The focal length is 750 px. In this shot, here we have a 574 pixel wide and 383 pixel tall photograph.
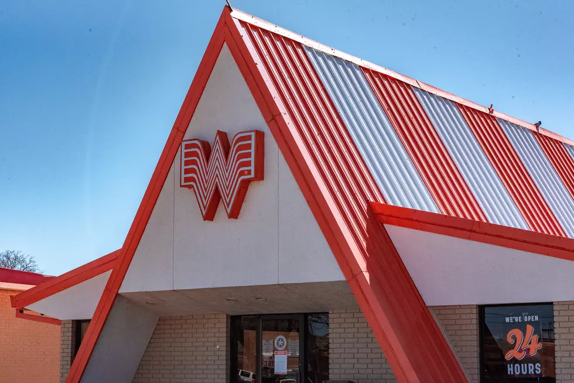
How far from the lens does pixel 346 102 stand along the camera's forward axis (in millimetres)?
14570

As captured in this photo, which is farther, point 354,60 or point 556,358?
point 354,60

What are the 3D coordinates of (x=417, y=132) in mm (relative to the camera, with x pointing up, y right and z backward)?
(1237, 2738, -15852)

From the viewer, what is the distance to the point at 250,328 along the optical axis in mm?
16297

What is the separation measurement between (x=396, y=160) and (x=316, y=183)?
2881 mm

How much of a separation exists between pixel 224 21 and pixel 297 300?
5309 millimetres

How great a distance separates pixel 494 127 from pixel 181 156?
8.89m

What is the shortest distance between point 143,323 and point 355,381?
4739mm

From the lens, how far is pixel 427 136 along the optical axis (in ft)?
52.5

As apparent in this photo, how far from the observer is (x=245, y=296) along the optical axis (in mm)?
13938

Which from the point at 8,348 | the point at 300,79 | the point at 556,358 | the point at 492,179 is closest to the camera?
the point at 556,358

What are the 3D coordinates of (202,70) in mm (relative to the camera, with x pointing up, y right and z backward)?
(2230, -1561, -13914)

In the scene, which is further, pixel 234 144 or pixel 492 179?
pixel 492 179

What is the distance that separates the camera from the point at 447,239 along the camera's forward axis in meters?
12.4

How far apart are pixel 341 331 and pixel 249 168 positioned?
12.8ft

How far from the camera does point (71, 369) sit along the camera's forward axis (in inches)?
575

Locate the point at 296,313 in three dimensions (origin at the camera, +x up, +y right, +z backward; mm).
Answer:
(-2530, 189, -15711)

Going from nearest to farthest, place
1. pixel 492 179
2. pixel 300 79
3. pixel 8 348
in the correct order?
pixel 300 79
pixel 492 179
pixel 8 348

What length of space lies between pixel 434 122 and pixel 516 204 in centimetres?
255

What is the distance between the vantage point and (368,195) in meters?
13.1

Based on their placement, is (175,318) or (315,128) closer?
(315,128)

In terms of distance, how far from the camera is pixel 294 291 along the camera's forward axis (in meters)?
13.2

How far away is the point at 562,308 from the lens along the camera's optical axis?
11492 mm
